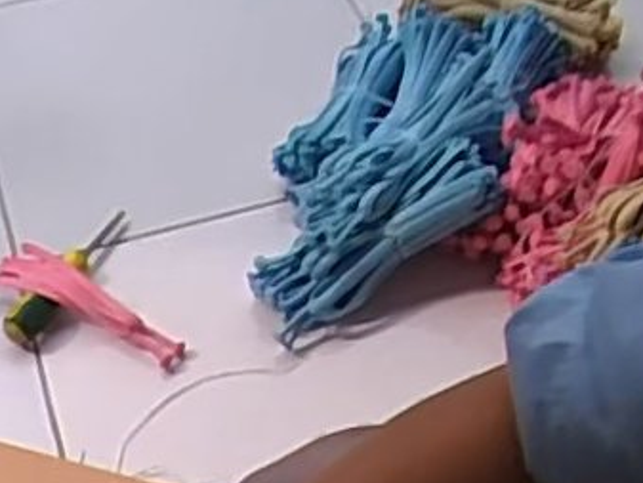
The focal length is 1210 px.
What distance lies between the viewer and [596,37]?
1.110 meters

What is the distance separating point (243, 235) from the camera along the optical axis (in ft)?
3.318

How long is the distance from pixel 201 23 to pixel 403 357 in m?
0.568

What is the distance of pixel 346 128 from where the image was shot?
3.323ft

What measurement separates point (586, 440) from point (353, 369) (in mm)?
600

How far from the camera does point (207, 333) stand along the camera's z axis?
3.041 ft

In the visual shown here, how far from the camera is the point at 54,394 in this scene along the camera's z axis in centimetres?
89.9

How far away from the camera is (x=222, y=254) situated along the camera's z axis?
990mm

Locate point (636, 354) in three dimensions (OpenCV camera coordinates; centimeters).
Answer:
(8.6, 3.1, 33.0)

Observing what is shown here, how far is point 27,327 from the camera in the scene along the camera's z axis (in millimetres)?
925

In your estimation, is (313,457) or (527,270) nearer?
(313,457)

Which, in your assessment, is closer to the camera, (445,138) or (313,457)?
(313,457)

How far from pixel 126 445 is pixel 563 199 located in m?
0.371

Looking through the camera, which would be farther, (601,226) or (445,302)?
(445,302)

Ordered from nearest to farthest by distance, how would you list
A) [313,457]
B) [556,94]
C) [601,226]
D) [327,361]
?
1. [313,457]
2. [601,226]
3. [327,361]
4. [556,94]

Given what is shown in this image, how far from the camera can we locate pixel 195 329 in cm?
92.8

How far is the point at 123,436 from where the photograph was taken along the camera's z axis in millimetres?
875

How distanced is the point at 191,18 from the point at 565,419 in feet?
3.495

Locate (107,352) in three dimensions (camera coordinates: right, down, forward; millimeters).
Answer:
(-162, 84, 917)

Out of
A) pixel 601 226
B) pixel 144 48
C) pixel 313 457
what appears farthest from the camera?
pixel 144 48

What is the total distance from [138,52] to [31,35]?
0.132 meters

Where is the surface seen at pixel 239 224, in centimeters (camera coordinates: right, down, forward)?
(-6.9, -1.4, 102.2)

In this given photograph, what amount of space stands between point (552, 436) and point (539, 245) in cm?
54.6
